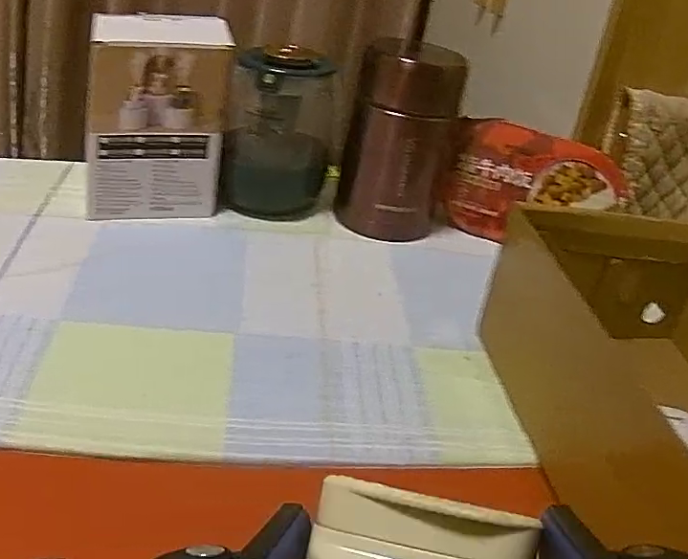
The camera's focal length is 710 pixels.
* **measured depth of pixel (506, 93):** 1.074 m
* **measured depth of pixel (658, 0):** 0.757 m
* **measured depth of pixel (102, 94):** 0.622 m
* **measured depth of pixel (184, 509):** 0.410 m
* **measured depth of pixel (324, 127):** 0.721 m
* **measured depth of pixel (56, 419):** 0.454 m
